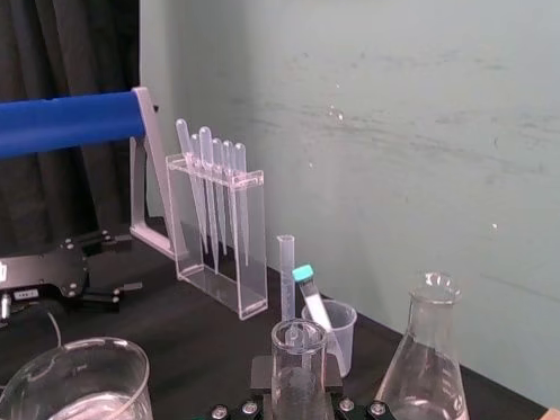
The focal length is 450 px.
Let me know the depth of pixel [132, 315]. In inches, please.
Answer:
22.8 in
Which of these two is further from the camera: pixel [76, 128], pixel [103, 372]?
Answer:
pixel [76, 128]
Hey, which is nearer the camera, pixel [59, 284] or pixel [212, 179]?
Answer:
pixel [59, 284]
